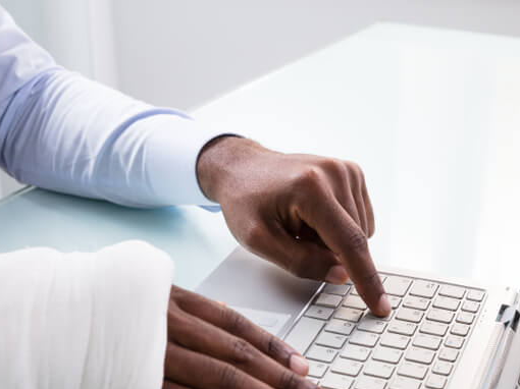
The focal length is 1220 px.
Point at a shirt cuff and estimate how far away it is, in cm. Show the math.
Pixel: (176, 159)
Opposite edges: (176, 115), (177, 204)
Apparent size = √((177 - 176)² + (204 - 115)²) = 89 px
Real size ≈ 7.1 cm
Distance from the camera = focal length · real size / apparent size = 1220 · 7.1 / 89 = 97.3 cm
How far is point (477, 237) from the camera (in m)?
0.96
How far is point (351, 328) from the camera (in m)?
0.81
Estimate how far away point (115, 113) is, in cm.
105.5
